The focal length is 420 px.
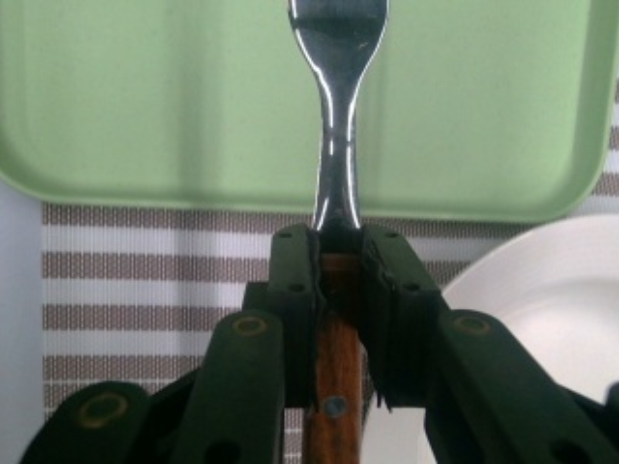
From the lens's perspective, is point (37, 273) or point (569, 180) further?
point (569, 180)

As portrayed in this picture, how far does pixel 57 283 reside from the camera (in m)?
0.174

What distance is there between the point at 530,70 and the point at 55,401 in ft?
0.865

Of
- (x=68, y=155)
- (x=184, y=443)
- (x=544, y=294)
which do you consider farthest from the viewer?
(x=544, y=294)

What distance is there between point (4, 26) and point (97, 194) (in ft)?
0.237

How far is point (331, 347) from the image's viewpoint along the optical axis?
0.291 ft

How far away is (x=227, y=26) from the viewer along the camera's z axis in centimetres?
17.3

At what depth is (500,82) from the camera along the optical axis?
19.8cm

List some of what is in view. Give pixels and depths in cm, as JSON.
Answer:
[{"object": "plate", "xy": [592, 298], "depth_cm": 20.3}, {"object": "striped mat", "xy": [149, 277], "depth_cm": 18.1}, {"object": "tray", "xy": [130, 95], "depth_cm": 17.0}, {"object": "fork", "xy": [337, 107], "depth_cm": 9.4}]

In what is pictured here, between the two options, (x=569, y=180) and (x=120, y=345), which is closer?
(x=120, y=345)

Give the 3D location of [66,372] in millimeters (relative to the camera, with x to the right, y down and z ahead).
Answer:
(-106, 61, 179)

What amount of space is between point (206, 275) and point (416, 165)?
0.354ft

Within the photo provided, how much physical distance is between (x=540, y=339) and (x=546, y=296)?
0.104ft

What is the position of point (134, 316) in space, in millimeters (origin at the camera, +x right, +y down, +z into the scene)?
(-77, 37, 181)

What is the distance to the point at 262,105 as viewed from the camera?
0.590 feet

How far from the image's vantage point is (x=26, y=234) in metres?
0.170

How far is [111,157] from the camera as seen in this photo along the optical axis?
17.1cm

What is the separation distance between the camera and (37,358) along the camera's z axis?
17.6 cm
